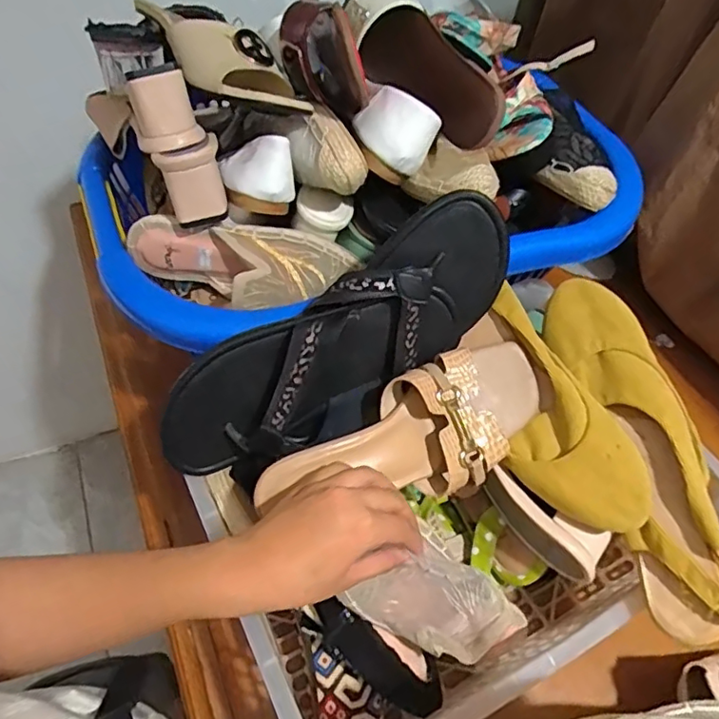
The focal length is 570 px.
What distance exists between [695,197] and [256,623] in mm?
644

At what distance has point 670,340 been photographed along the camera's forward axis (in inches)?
32.08

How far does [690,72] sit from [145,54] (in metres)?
0.582

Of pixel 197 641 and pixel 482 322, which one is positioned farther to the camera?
pixel 197 641

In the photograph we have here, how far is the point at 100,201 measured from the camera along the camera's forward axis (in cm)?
60.1

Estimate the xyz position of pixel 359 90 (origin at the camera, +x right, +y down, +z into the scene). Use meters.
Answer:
(0.000, -0.221, 0.459)

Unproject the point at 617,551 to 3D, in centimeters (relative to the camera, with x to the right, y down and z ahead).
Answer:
(27.2, 20.2, 61.5)

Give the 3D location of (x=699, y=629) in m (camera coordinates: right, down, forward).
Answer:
(0.243, 0.193, 0.421)

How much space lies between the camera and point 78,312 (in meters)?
1.288

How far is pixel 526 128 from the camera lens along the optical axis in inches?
21.70

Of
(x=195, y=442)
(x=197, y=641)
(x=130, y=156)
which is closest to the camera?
(x=195, y=442)

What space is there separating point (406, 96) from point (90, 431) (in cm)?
132.2

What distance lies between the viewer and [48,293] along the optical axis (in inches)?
48.50

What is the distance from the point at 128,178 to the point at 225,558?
486 mm

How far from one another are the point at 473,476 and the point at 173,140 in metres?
0.370

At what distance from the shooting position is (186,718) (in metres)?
0.516

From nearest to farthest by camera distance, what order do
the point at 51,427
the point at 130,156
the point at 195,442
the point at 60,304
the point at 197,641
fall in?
the point at 195,442, the point at 197,641, the point at 130,156, the point at 60,304, the point at 51,427

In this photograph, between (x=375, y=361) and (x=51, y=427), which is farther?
(x=51, y=427)

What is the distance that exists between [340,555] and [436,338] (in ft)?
0.698

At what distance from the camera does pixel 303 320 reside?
45.4 centimetres

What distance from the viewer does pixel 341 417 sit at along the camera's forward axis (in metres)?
0.493

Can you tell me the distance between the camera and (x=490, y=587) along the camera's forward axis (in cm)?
41.0

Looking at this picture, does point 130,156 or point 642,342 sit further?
point 130,156
